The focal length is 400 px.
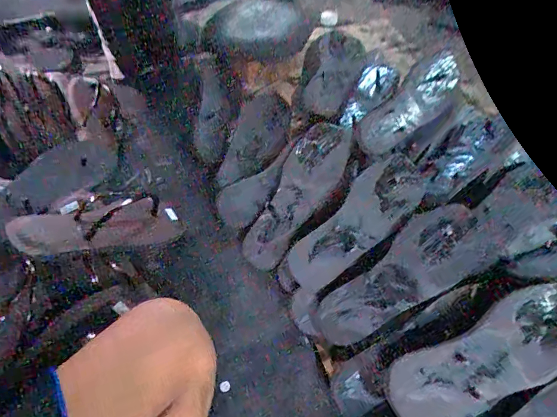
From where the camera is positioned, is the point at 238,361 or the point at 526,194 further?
the point at 526,194

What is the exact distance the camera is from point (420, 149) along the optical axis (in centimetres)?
61.5

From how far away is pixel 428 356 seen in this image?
44.6 cm

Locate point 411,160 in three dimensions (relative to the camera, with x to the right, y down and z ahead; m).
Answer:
(0.202, -0.073, 0.609)

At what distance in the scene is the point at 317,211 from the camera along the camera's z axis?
57.4 cm

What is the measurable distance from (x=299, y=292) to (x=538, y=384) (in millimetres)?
277

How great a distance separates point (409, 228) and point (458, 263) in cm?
7.6

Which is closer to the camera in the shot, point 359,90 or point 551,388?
point 551,388

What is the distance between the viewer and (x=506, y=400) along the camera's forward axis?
41.1 centimetres

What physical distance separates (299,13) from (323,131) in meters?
0.480

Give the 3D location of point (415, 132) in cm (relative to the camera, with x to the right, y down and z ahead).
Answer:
(21.3, -11.8, 62.0)

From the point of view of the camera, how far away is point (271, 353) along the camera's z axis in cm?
49.7

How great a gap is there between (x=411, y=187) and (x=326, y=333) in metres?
0.246

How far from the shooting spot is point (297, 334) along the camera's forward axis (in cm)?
50.8

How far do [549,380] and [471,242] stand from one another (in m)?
0.175

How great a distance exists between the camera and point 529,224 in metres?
0.567

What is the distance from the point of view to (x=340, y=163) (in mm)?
611

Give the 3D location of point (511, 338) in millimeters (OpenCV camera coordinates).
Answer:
(254, 141, 435)

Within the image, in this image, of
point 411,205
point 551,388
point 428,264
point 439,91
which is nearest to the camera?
point 551,388

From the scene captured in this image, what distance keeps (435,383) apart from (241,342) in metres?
0.227

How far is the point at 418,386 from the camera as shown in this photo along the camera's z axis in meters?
0.439

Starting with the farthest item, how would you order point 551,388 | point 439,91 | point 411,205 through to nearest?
point 439,91 > point 411,205 > point 551,388
